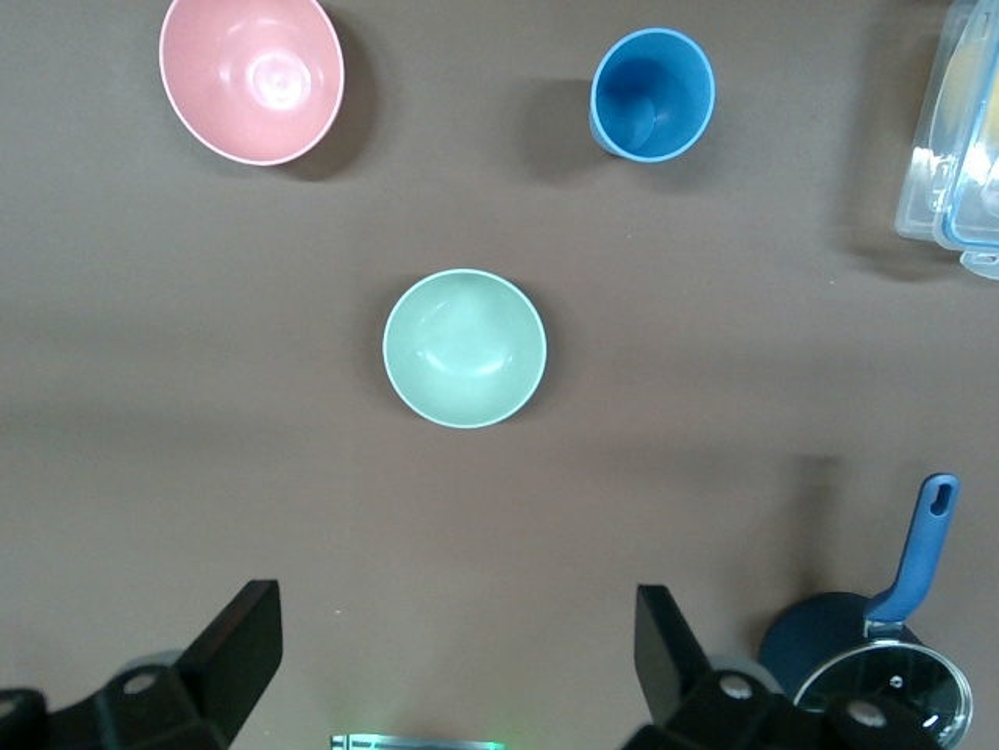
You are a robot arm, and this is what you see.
The lateral move that lines the hand up with the green bowl at (462, 344) is 22 mm left.
The approach-axis offset between the TCP and the green bowl at (462, 344) is 394 mm.
For pointing at the green bowl at (462, 344), the required shift in the wrist image is up.
